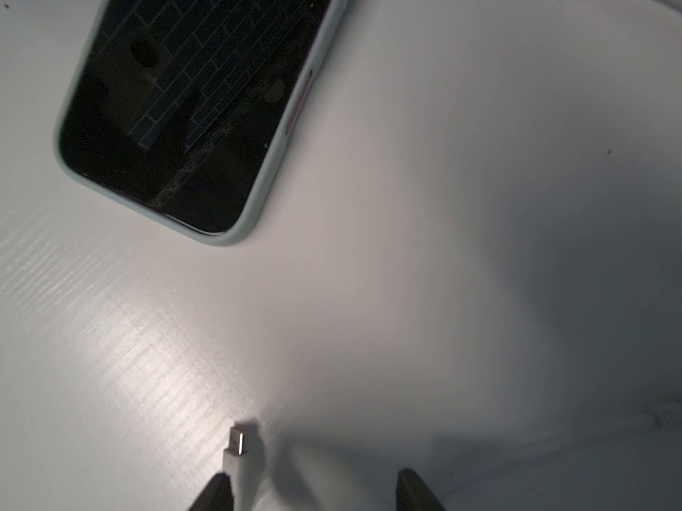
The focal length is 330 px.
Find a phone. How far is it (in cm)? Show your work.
Position in the image: (196, 74)
Endpoints: (88, 41), (293, 126)
Apparent size = √((293 - 88)² + (126 - 41)²) = 222 px
Real size ≈ 7.5 cm
Distance = focal length × real size / apparent size = 330 × 7.5 / 222 = 11.1 cm
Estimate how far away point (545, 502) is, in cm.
10.9
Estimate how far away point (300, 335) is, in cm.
11.6
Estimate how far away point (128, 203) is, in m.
0.112
